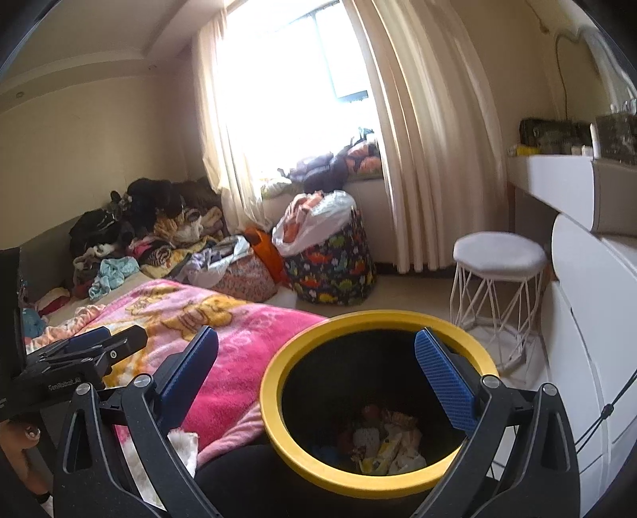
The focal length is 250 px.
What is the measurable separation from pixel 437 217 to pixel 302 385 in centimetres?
116.4

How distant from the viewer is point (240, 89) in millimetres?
1657

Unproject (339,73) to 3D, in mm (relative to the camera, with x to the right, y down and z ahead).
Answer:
(219, -1787, 1809)

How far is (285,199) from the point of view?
6.015ft

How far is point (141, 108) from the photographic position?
1.811 meters

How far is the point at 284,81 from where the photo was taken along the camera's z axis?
2069 mm

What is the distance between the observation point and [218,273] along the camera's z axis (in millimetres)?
1420

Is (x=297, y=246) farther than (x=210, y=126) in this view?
No

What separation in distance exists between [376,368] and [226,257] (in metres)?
1.355

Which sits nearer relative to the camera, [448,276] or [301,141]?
[448,276]

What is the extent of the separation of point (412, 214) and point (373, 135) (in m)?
0.601

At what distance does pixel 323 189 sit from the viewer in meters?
1.523

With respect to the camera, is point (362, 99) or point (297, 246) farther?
point (362, 99)

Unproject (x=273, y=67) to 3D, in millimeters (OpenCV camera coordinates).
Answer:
(-474, -2135, 2037)

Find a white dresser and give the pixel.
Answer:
[589, 319]

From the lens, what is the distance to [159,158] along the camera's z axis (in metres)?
2.114

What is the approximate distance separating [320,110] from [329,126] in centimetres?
20.3

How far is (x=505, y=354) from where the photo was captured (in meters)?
0.706
